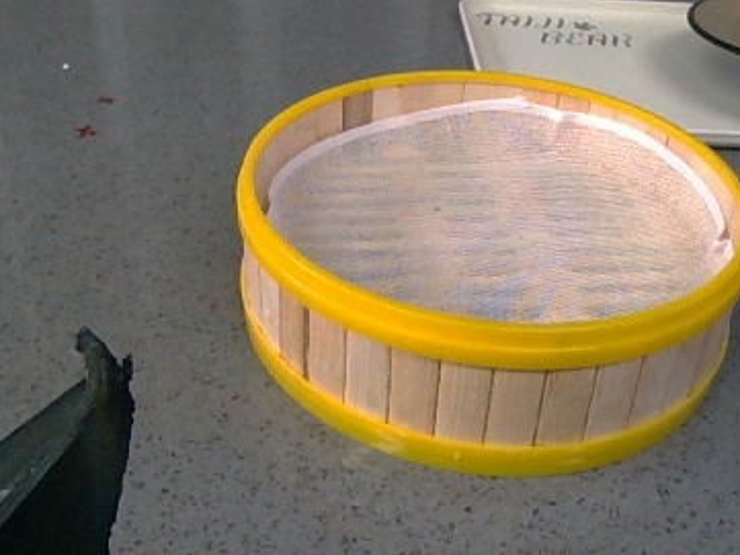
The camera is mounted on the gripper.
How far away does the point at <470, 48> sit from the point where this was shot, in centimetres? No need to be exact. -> approx. 64 cm
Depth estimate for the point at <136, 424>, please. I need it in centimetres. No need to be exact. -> approx. 31 cm
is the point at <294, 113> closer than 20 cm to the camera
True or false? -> false
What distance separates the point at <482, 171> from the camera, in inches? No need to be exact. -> approx. 17 in
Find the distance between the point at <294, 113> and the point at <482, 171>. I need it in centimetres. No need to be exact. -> approx. 10 cm
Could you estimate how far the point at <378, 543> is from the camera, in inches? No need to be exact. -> approx. 11 in
